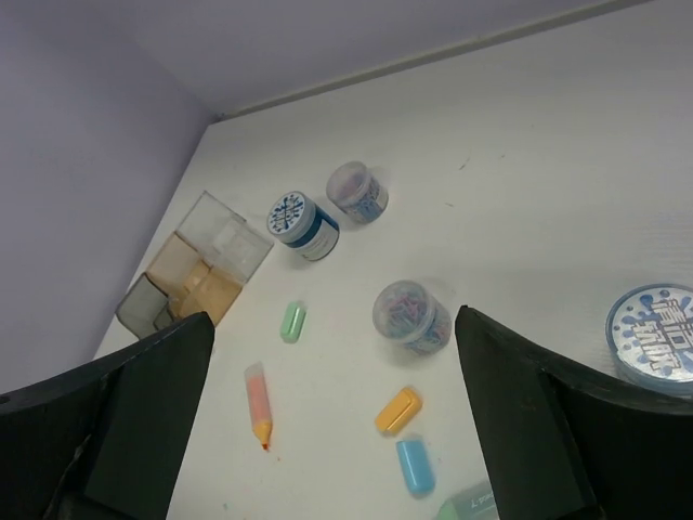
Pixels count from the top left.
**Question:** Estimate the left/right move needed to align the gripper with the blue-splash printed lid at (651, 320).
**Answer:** right 192 mm

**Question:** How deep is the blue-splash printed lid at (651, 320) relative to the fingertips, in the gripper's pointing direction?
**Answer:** around 58 mm

